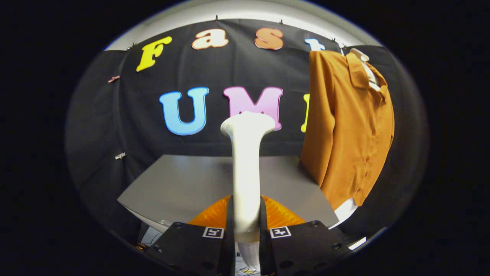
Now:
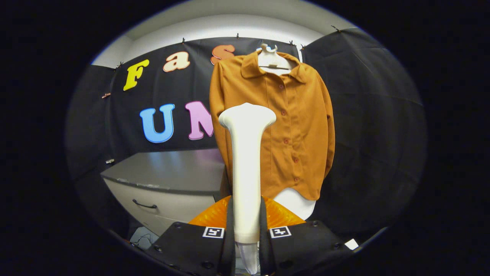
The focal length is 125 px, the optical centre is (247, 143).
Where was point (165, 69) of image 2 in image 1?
[195, 46]
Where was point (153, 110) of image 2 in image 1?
[178, 94]
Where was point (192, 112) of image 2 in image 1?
[232, 100]
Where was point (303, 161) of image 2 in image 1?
[368, 176]
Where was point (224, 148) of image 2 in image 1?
[327, 169]
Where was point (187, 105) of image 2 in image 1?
[225, 91]
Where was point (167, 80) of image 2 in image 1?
[197, 59]
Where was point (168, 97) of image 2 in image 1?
[199, 79]
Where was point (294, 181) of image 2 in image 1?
[357, 193]
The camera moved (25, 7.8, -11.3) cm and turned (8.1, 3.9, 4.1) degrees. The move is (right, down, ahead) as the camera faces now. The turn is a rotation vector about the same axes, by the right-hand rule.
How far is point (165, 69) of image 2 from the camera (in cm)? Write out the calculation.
In image 1: (195, 46)
Lens distortion: too large to triangulate
Depth: about 65.6 cm
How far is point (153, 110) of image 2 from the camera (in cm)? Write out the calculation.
In image 1: (178, 94)
Lens distortion: too large to triangulate
Depth: about 72.2 cm
